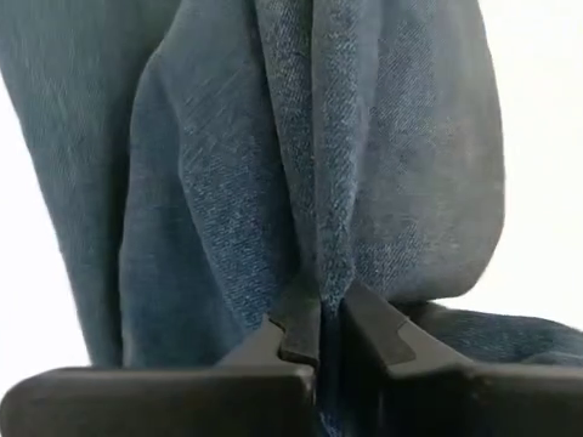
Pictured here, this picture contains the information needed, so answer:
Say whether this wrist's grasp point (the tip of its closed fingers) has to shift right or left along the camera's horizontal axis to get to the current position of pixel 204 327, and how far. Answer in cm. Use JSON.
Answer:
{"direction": "left", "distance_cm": 3.6}

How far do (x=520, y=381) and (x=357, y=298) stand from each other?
0.051m

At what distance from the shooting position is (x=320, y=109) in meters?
0.103

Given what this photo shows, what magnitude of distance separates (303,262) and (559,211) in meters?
0.246

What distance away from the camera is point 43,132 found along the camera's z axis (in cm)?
12.5

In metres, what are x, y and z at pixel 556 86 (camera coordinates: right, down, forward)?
(0.204, -0.101, 0.306)

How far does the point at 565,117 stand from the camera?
0.302 metres

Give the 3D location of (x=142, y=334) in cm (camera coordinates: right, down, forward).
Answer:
(-4.8, 3.7, 12.4)

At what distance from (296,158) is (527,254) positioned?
0.209 meters

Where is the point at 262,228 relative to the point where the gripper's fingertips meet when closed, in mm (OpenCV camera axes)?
(-16, -16, 5)

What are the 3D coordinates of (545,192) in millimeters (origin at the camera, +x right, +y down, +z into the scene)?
(173, -18, 271)

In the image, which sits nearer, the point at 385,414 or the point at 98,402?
the point at 98,402

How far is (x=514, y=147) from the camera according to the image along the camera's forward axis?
0.876ft

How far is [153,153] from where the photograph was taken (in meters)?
0.123

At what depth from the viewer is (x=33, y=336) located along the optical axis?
13.2 centimetres

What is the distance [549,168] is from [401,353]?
277mm

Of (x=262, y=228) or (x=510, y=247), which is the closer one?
(x=262, y=228)

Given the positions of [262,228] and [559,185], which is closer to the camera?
[262,228]

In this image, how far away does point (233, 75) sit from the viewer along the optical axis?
0.112 meters

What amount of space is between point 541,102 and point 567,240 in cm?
10.3

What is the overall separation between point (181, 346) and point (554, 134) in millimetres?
299

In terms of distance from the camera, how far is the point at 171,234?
12.4 cm

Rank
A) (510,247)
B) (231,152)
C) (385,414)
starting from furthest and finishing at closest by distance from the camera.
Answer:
1. (510,247)
2. (231,152)
3. (385,414)

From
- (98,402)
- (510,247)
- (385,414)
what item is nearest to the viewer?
(98,402)

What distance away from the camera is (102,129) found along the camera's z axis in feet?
0.435

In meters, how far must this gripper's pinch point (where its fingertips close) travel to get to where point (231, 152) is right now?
0.046

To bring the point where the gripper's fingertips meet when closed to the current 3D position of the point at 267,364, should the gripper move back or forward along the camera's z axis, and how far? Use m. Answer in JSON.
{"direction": "back", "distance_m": 0.052}
